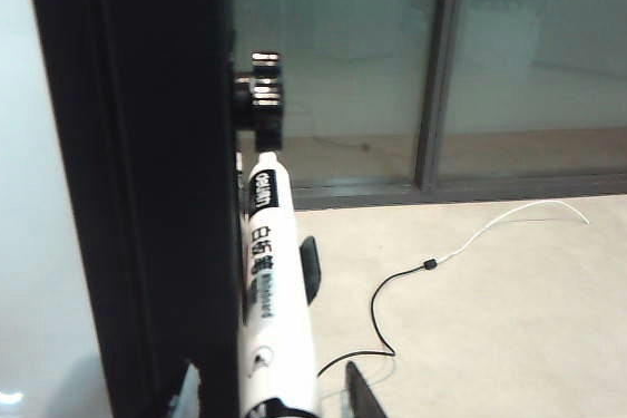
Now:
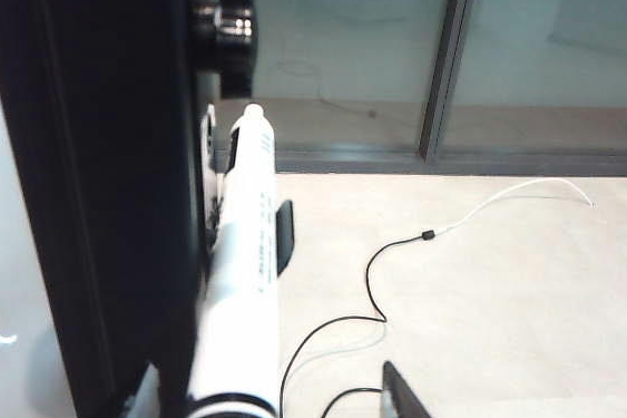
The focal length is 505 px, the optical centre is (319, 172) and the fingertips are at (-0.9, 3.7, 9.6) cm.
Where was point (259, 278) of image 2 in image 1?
[294, 308]
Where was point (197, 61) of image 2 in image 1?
[236, 122]
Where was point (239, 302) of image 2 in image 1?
[280, 330]
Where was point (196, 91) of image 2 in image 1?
[235, 147]
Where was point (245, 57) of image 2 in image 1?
[277, 117]
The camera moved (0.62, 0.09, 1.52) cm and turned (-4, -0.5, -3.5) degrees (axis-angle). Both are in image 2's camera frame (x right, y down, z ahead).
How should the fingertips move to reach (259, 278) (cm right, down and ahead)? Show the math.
Same point in image 1: (294, 308)
Lens distortion: small
Corrected for the turn = (294, 308) rotated by (4, 0.5, 3.5) degrees = (292, 269)
Shift in x = 292 - 259 = 33 px
Pixels from centre = 292 - 319 = -27 px
Depth = (focal length × move right - pixels from centre × move ahead) / shift = (505 × 0.62 - (-27) × 1.52) / 33 = (313.1 - (-41.04)) / 33 = 354.14 / 33 = 10.7 cm
Right of the camera = (x - centre x) × depth / focal length = (259 - 319) × 10.7 / 505 = -1.3 cm
Down from the camera = (y - centre y) × depth / focal length = (278 - 172) × 10.7 / 505 = 2.2 cm
Offset = (right, down, depth) - fingertips = (-1.3, 2.2, 10.7) - (-0.9, 3.7, 9.6) = (-0.4, -1.5, 1.1) cm
Would the fingertips close on that exact spot? no
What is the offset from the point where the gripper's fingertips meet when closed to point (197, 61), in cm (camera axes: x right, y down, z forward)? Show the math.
Same point in image 1: (236, 122)
Lens distortion: small
Corrected for the turn = (236, 122) rotated by (4, 0.5, 3.5) degrees = (244, 81)
Shift in x = 244 - 197 = 47 px
Pixels from centre = 244 - 319 = -75 px
Depth = (focal length × move right - pixels from centre × move ahead) / shift = (505 × 0.62 - (-75) × 1.52) / 47 = (313.1 - (-114)) / 47 = 427.1 / 47 = 9.1 cm
Right of the camera = (x - centre x) × depth / focal length = (197 - 319) × 9.1 / 505 = -2.2 cm
Down from the camera = (y - centre y) × depth / focal length = (61 - 172) × 9.1 / 505 = -2.0 cm
Offset = (right, down, depth) - fingertips = (-2.2, -2.0, 9.1) - (-0.9, 3.7, 9.6) = (-1.3, -5.7, -0.5) cm
Would the fingertips close on that exact spot? no
